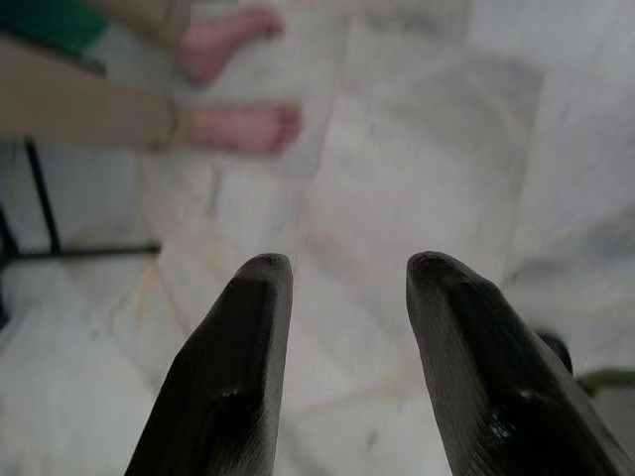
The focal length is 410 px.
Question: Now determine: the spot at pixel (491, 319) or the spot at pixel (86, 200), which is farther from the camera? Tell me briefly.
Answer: I think the spot at pixel (86, 200).

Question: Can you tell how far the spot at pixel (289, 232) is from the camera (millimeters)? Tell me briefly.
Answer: I'd say 713 mm.

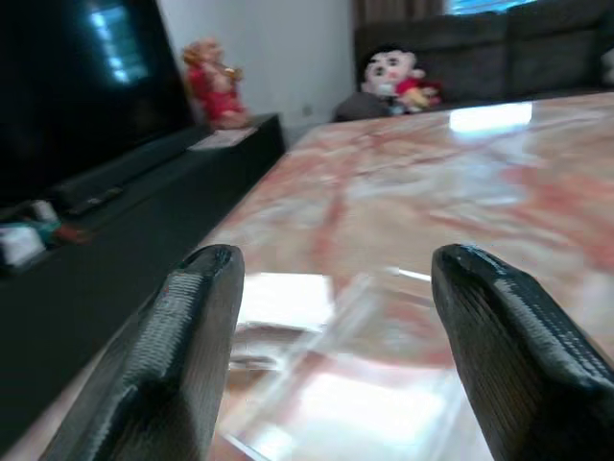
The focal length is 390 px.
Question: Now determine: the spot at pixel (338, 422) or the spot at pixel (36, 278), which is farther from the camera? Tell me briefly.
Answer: I think the spot at pixel (36, 278).

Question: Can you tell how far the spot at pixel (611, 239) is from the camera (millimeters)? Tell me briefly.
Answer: I'd say 337 mm.

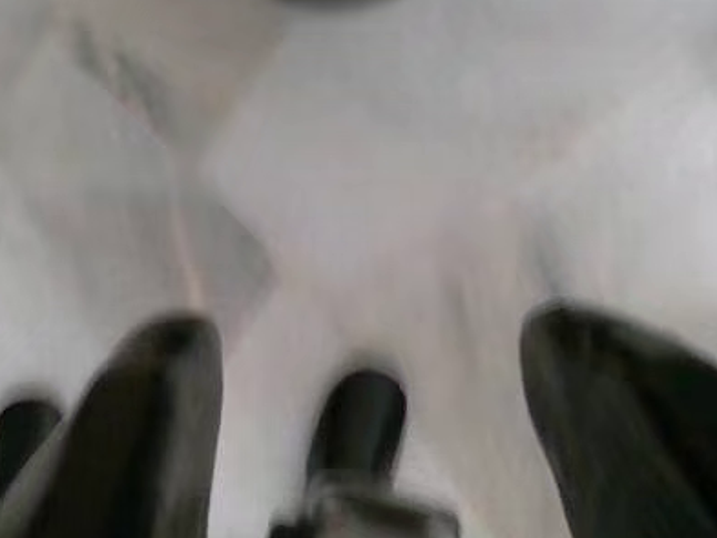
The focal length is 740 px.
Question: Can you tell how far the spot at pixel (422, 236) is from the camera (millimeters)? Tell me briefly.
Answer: I'd say 676 mm.

